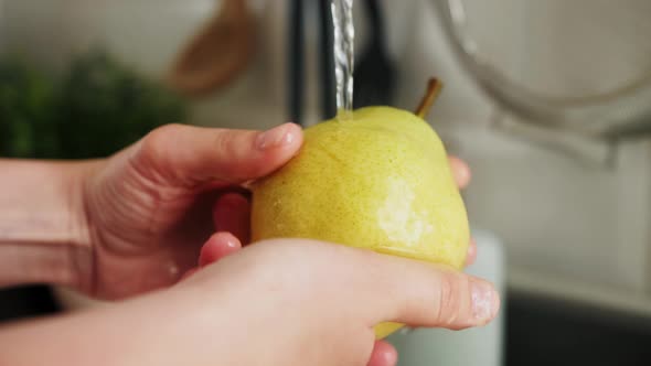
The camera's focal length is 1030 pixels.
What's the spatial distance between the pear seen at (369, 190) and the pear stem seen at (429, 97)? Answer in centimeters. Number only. 6.8
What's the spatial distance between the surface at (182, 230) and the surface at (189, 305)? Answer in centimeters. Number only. 17.6
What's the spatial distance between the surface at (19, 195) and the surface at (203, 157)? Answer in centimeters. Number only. 11.0
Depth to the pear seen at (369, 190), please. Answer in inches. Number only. 14.0
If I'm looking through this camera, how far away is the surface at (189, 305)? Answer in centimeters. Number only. 29.7
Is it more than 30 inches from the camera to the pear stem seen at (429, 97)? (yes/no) No
